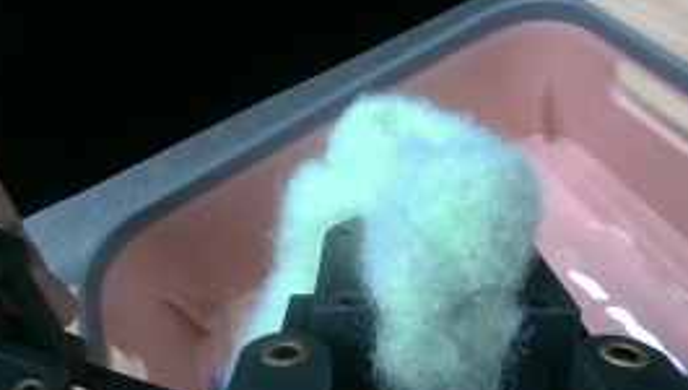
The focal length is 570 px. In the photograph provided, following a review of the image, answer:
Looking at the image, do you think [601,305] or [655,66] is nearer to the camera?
[655,66]

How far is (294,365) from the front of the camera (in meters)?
0.066

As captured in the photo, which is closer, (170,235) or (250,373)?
(250,373)

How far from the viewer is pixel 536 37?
11.28 inches

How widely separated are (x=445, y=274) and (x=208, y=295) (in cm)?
26.8

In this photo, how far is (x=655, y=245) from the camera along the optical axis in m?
0.262

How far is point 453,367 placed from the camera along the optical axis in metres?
0.073

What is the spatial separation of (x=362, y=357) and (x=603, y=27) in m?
0.231

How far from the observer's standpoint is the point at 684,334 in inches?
9.16

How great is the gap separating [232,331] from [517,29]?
8.73 inches

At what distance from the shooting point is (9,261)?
10.3cm

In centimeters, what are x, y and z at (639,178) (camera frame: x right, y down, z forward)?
(14.6, -0.8, 27.3)

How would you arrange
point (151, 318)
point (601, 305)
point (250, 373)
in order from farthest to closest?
point (151, 318) > point (601, 305) > point (250, 373)

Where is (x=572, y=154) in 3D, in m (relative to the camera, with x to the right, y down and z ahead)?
(0.127, -0.022, 0.312)

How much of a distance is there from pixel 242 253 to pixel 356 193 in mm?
234

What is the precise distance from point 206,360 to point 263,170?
4.42 inches

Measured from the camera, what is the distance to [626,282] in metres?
0.257

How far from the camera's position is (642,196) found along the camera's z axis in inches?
10.91

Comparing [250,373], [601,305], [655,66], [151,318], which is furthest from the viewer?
[151,318]

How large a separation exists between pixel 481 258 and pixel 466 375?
1.6 cm

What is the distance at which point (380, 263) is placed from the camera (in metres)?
0.075

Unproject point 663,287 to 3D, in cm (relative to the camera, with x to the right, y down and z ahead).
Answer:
(14.6, 4.2, 24.9)

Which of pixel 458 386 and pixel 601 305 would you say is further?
pixel 601 305
